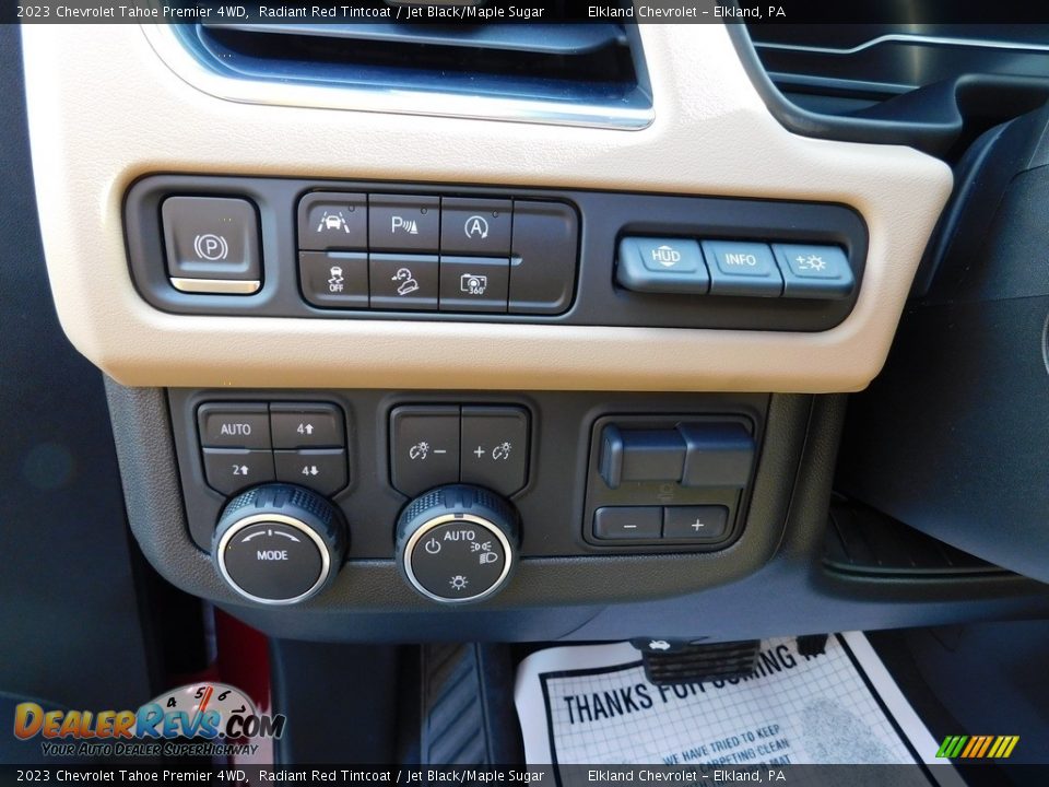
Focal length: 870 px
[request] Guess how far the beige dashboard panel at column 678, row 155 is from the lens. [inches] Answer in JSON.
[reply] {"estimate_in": 9.4}
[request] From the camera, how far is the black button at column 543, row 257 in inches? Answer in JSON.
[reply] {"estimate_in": 9.7}
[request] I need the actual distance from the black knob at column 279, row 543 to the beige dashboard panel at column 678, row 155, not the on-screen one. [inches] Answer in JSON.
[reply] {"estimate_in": 6.5}
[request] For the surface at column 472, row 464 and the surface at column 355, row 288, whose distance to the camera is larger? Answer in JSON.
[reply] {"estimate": "surface at column 472, row 464"}
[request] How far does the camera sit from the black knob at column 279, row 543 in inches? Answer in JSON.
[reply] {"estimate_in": 10.6}
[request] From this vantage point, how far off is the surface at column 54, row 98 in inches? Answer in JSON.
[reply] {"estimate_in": 8.7}
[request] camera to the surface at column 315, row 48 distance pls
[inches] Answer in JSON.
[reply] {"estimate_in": 9.9}
